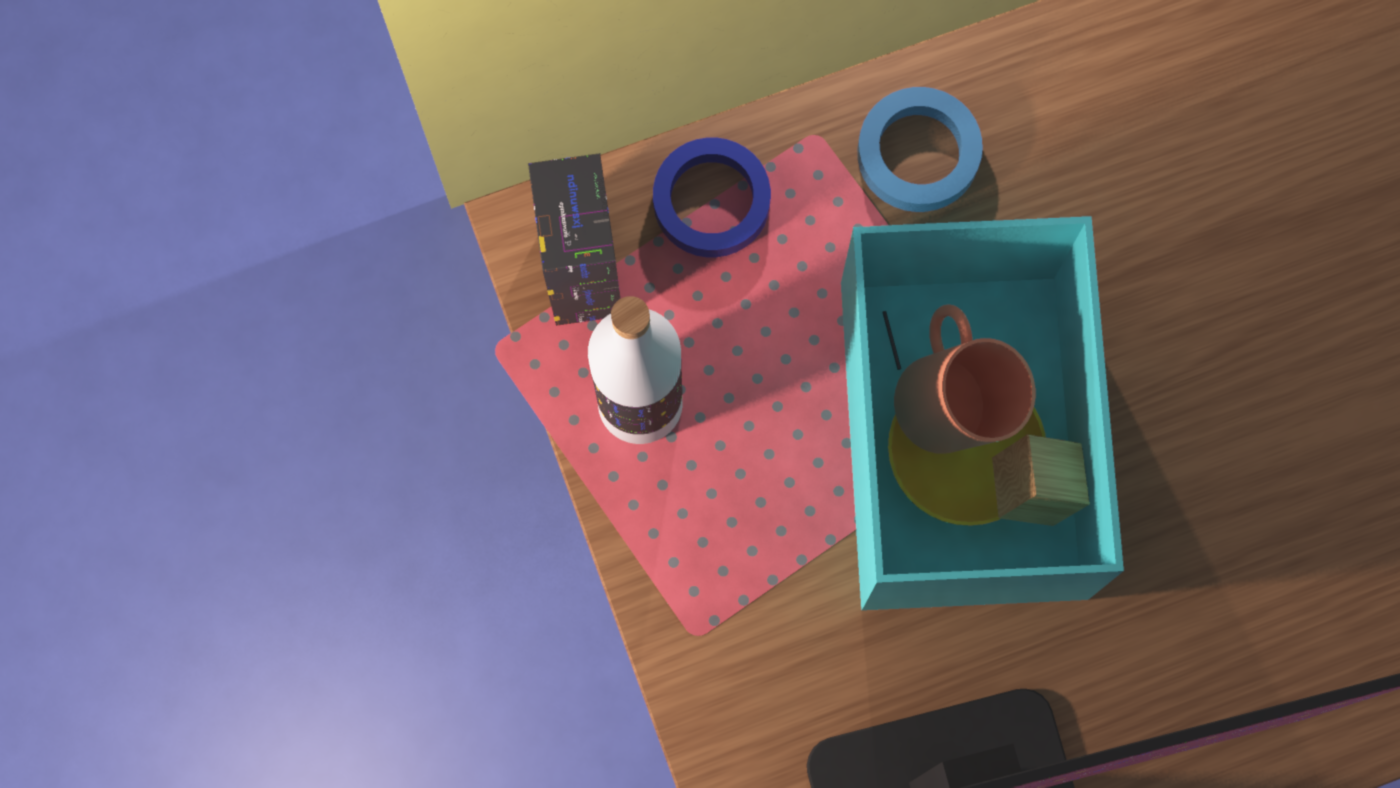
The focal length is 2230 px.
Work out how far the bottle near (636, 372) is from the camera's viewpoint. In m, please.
1.79 m
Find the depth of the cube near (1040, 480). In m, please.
1.86 m
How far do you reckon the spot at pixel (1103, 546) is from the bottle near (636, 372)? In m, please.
0.42 m
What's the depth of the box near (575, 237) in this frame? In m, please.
1.85 m
